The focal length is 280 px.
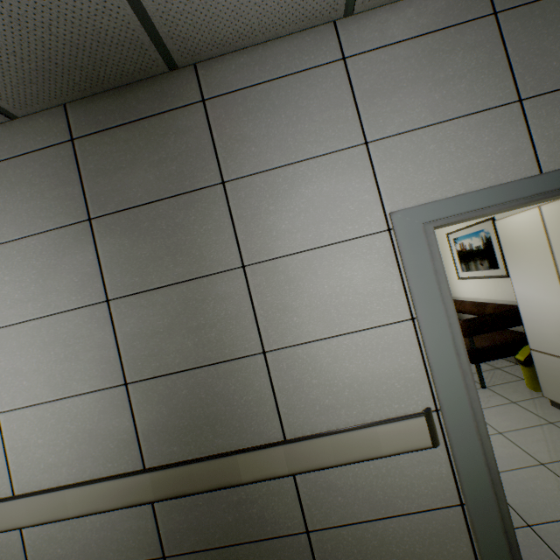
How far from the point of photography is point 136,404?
1.59m

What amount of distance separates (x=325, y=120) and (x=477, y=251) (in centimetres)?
421

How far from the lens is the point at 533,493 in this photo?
6.92ft

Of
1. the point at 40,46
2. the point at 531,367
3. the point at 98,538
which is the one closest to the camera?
the point at 40,46

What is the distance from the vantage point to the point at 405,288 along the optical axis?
58.6 inches

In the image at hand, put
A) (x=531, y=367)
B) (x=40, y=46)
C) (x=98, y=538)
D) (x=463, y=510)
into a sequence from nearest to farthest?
(x=40, y=46), (x=463, y=510), (x=98, y=538), (x=531, y=367)

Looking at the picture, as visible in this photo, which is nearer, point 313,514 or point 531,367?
point 313,514

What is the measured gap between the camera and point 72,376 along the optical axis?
1621mm

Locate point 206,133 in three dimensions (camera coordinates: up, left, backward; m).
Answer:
(0.83, 0.42, -1.59)

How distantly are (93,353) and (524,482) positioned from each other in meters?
3.29

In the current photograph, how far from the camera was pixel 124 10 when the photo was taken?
1.23m

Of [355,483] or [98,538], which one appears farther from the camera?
[98,538]

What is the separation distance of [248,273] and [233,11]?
128cm

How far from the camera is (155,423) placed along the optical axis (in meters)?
1.58

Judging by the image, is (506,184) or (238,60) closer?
(506,184)

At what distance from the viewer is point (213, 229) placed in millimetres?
1576

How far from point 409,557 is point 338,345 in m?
1.15

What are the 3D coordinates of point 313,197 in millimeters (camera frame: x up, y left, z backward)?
(454, -185, -1537)

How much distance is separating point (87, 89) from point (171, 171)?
2.14 feet

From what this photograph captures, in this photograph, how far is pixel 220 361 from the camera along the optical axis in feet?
5.11

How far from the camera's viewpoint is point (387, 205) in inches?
59.3

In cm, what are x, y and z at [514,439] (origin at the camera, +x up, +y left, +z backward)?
(-154, -227, -270)

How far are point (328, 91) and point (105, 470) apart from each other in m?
2.47
